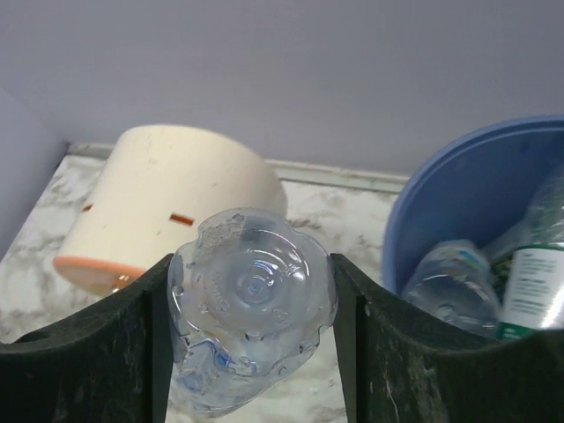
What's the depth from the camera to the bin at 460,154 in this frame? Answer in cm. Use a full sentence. The camera sees the bin at 460,154 at a depth of 29.7 cm.
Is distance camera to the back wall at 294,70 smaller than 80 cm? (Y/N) Y
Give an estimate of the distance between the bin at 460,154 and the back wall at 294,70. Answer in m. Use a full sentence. The straight-line distance between the bin at 460,154 and the back wall at 294,70 is 0.252 m.
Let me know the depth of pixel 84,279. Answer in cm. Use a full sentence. In camera coordinates, pixel 84,279 has a depth of 39.1 cm.
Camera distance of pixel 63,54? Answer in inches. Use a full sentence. From where the picture was taken, pixel 63,54 is about 22.5 in away.
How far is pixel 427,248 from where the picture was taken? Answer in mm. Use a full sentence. The distance between the lens and pixel 427,248 is 325 mm.
